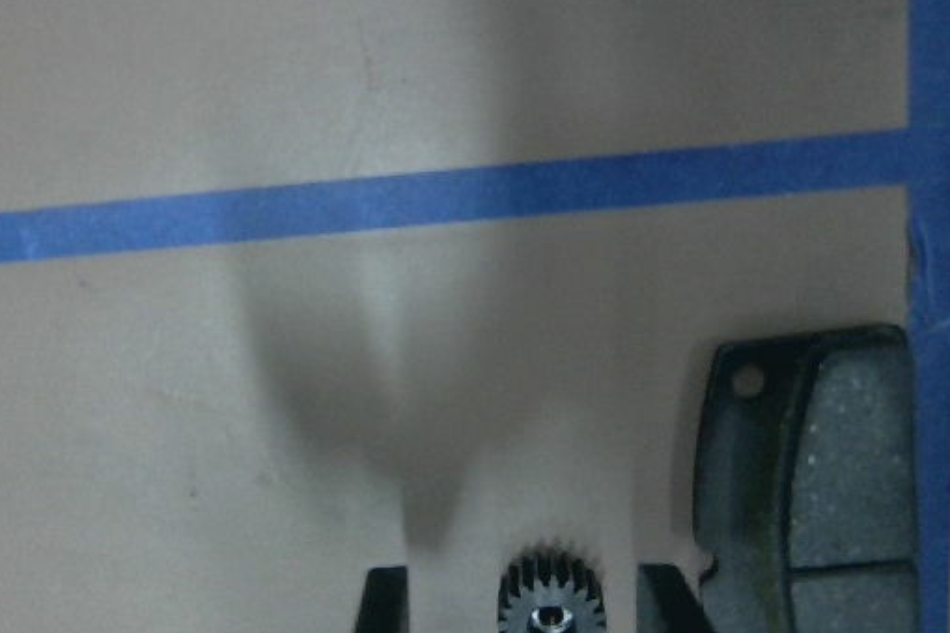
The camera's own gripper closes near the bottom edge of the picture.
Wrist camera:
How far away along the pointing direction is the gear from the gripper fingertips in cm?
1.2

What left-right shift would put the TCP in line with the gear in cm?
0.7 to the right

